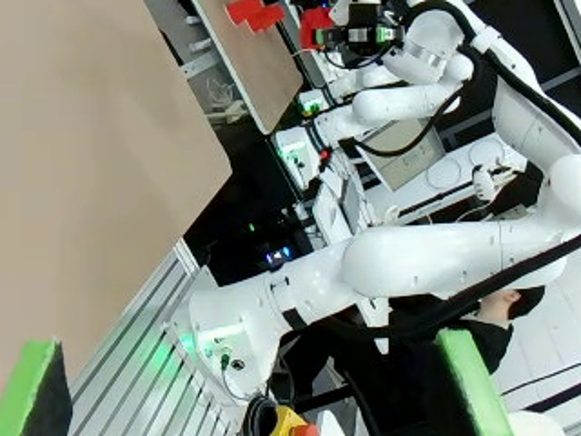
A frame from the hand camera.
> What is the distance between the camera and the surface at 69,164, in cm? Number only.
70.7
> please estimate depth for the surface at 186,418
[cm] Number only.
97.2
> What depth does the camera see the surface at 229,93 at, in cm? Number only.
220.0
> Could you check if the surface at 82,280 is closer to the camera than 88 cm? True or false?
true
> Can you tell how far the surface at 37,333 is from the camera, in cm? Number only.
54.1
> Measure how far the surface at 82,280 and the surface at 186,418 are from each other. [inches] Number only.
16.3
